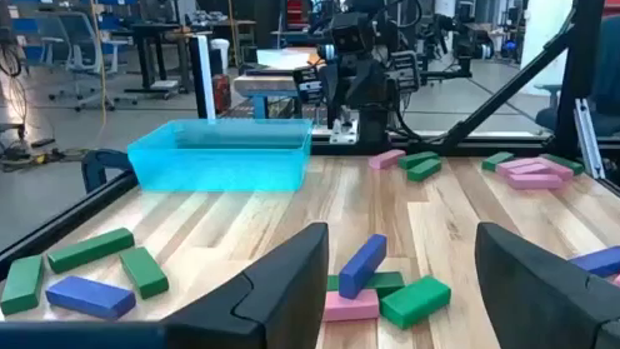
Along the gripper's own axes, the purple block at (80, 294) is offset from the fingertips by 26.5 centimetres to the left, 16.5 centimetres down and 19.7 centimetres forward.
Along the gripper's own axes, the slim purple-blue rectangular block at (360, 268) is offset from the fingertips by 1.9 centimetres to the left, 14.8 centimetres down and 21.4 centimetres forward.
With respect to the fingers, the green block at (113, 242) is located on the left.
